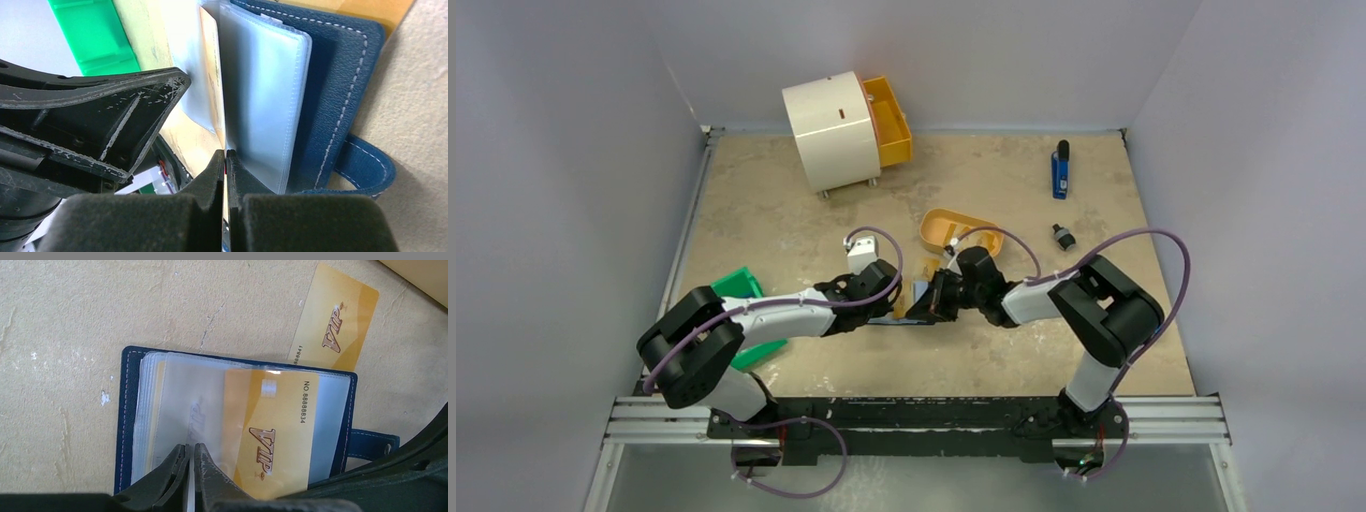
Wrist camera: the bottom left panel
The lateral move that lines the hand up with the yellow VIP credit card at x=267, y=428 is four centimetres right.
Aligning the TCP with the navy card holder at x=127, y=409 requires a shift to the left.
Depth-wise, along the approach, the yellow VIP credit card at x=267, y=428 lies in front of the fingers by one centimetre.
